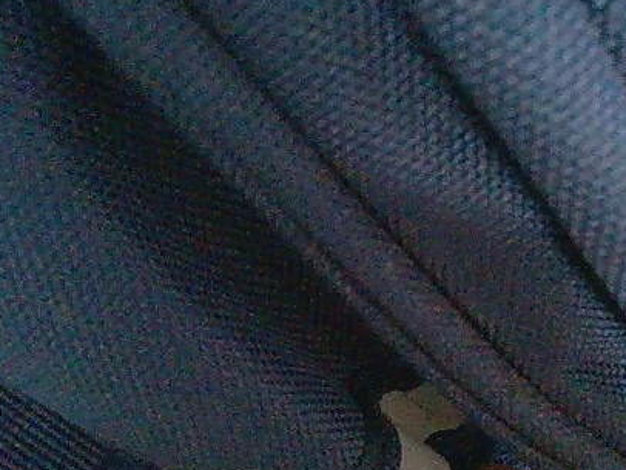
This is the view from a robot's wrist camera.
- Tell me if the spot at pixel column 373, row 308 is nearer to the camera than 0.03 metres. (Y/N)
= N
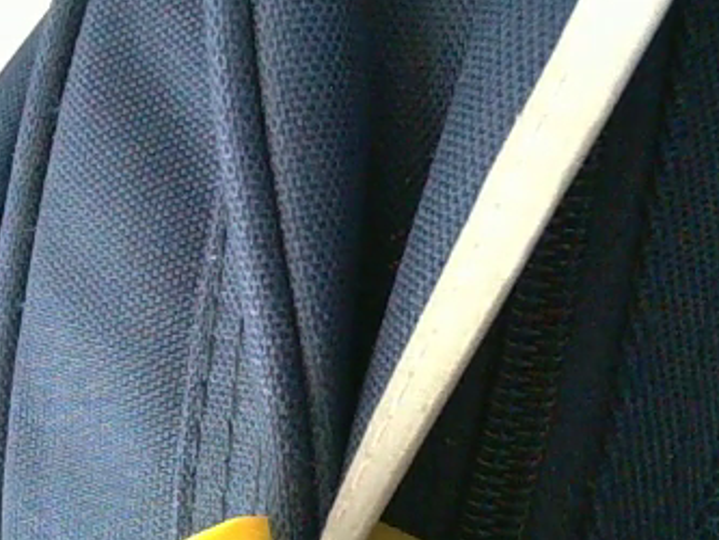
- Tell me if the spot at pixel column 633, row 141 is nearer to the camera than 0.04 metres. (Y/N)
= N
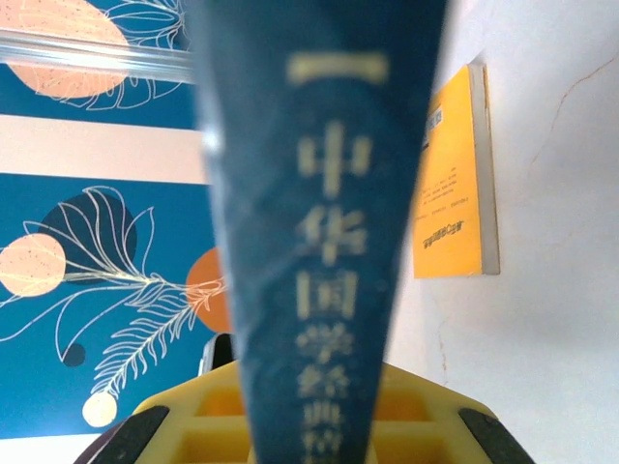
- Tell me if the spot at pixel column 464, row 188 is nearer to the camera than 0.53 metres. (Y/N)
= Y
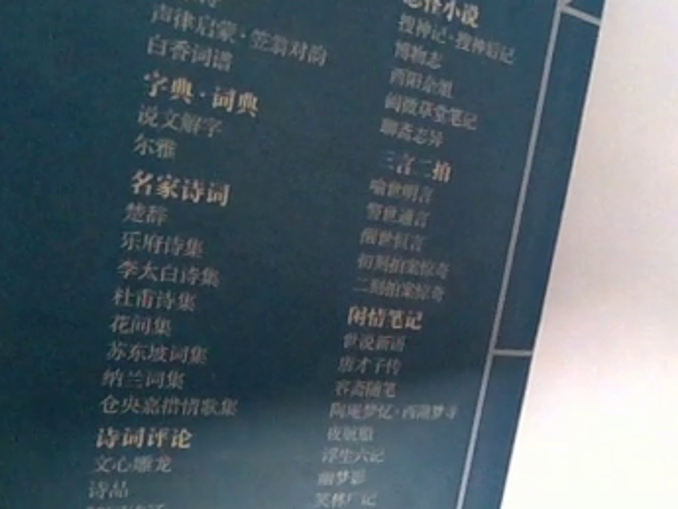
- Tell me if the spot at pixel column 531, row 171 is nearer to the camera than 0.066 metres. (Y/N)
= N
